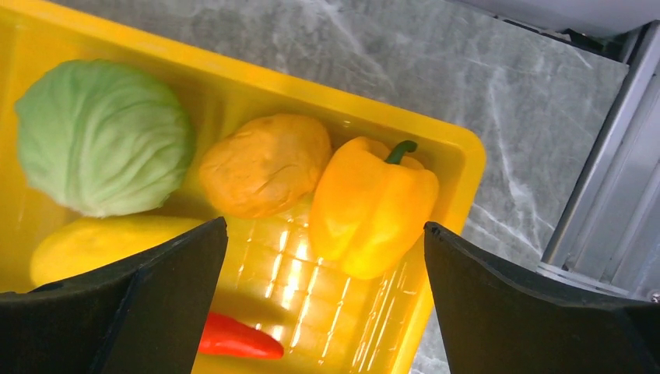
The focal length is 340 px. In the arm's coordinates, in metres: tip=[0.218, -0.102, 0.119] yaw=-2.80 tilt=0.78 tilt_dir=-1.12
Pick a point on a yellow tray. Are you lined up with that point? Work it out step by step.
Yellow tray: at (347, 323)
Going straight down, the gripper lands at: (335, 210)
Offset right in the image ≈ 0.002 m
Offset up in the image ≈ -0.103 m
Image right, in the arm's axes = (cos(yaw), sin(yaw)) = (cos(-2.80), sin(-2.80)) = (-0.942, -0.335)
Image up, in the arm's axes = (-sin(yaw), cos(yaw)) = (0.335, -0.942)
Move = offset right · image right + offset up · image up = 0.002 · (-0.942, -0.335) + (-0.103) · (0.335, -0.942) = (-0.036, 0.096) m
Target = tip + move = (0.218, -0.102) + (-0.036, 0.096) = (0.182, -0.006) m
Length of the move = √((-0.036)² + 0.096²) = 0.103 m
Lined up (within 0.02 m)? 0.103 ≥ 0.02, so no
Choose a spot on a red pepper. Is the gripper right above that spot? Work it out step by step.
Red pepper: at (229, 338)
Going straight down, the gripper lands at: (335, 210)
Offset right in the image ≈ -0.079 m
Offset up in the image ≈ -0.098 m
Image right, in the arm's axes = (cos(yaw), sin(yaw)) = (cos(-2.80), sin(-2.80)) = (-0.942, -0.335)
Image up, in the arm's axes = (-sin(yaw), cos(yaw)) = (0.335, -0.942)
Move = offset right · image right + offset up · image up = -0.079 · (-0.942, -0.335) + (-0.098) · (0.335, -0.942) = (0.042, 0.119) m
Target = tip + move = (0.218, -0.102) + (0.042, 0.119) = (0.260, 0.017) m
Length of the move = √(0.042² + 0.119²) = 0.126 m
Lined up (within 0.02 m)? 0.126 ≥ 0.02, so no
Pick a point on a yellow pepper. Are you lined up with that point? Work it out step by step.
Yellow pepper: at (377, 188)
Going straight down, the gripper lands at: (335, 210)
Offset right in the image ≈ 0.024 m
Offset up in the image ≈ 0.014 m
Image right, in the arm's axes = (cos(yaw), sin(yaw)) = (cos(-2.80), sin(-2.80)) = (-0.942, -0.335)
Image up, in the arm's axes = (-sin(yaw), cos(yaw)) = (0.335, -0.942)
Move = offset right · image right + offset up · image up = 0.024 · (-0.942, -0.335) + 0.014 · (0.335, -0.942) = (-0.018, -0.021) m
Target = tip + move = (0.218, -0.102) + (-0.018, -0.021) = (0.200, -0.123) m
Length of the move = √((-0.018)² + (-0.021)²) = 0.028 m
Lined up (within 0.02 m)? 0.028 ≥ 0.02, so no
